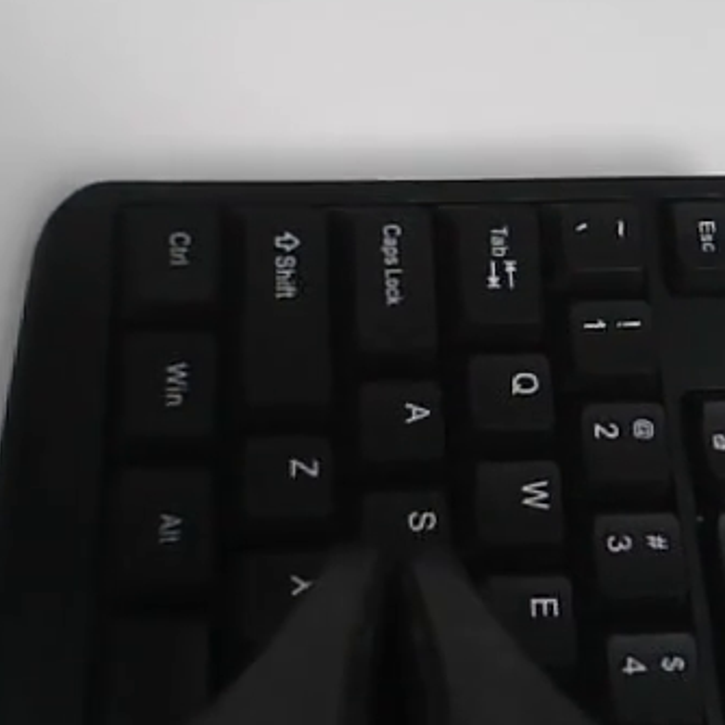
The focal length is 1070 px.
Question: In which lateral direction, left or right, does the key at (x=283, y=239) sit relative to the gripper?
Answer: left

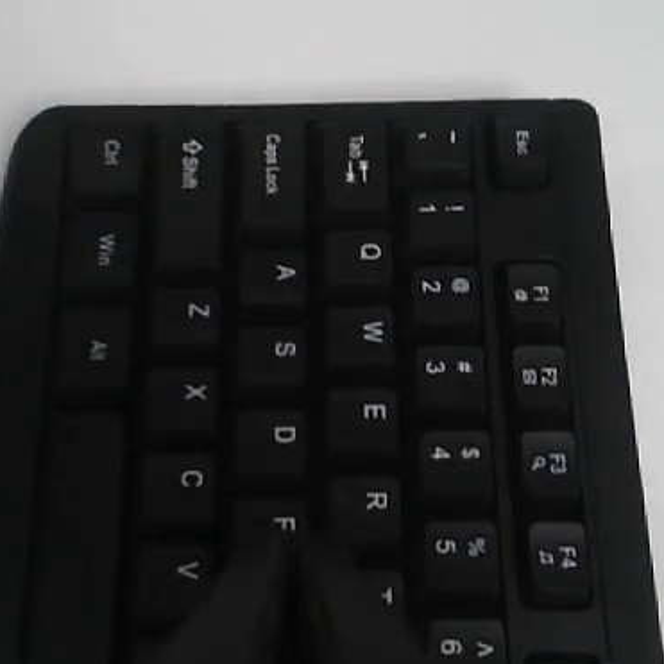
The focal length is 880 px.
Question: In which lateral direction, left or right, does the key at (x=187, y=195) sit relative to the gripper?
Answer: left

